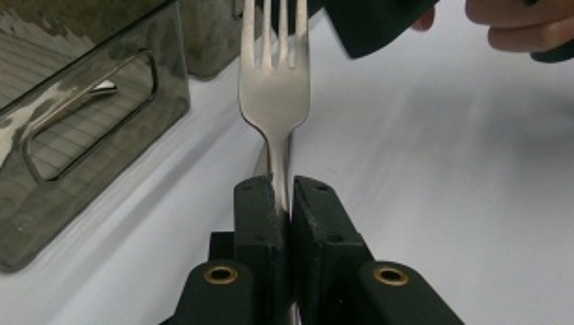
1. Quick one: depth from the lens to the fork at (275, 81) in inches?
5.6
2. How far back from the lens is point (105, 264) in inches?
7.3
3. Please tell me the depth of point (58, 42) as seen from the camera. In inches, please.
11.6
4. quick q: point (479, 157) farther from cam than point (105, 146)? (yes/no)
Yes.
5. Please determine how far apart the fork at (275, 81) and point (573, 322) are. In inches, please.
6.6
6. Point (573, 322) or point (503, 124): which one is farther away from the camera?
point (503, 124)
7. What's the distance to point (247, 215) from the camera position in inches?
3.5
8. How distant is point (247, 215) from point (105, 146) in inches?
5.7
